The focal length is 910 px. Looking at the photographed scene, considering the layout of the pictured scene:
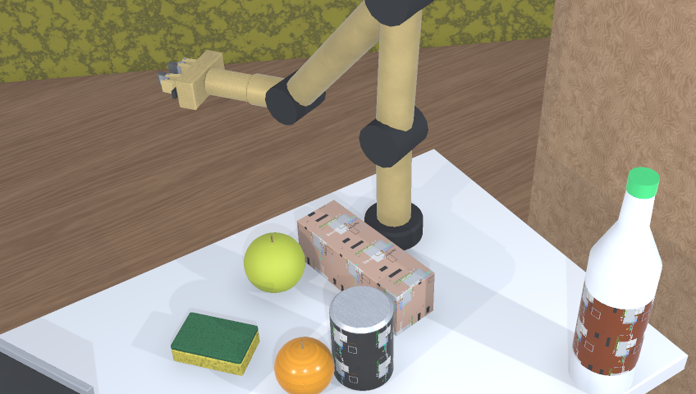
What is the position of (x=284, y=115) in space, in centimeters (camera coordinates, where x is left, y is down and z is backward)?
(9.5, -12.2, -136.1)

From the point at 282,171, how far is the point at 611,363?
6.505 ft

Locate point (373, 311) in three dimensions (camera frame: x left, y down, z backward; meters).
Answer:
(-0.029, 0.130, -1.037)

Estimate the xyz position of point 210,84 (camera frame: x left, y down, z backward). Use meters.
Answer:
(0.211, -0.172, -1.401)

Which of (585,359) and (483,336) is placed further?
(483,336)

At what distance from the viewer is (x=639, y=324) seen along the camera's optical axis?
995 mm

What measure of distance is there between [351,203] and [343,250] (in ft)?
0.628

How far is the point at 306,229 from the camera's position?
1.213 m

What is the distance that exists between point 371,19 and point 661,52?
0.466 metres

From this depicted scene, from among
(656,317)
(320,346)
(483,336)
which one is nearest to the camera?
(320,346)

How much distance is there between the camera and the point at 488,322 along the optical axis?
116.6 centimetres

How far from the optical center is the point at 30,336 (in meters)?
1.172

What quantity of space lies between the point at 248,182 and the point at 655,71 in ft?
5.752

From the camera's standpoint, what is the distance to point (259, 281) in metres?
1.181

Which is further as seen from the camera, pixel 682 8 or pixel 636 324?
pixel 682 8

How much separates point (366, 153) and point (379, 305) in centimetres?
23.4

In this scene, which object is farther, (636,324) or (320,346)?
(320,346)

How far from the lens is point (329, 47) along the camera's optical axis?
3.907 ft

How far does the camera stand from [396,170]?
3.930 feet

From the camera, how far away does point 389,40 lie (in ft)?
3.519

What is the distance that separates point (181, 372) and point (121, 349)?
9.1cm

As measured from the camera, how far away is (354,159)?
2.966m

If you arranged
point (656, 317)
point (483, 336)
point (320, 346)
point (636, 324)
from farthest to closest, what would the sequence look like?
point (656, 317), point (483, 336), point (320, 346), point (636, 324)
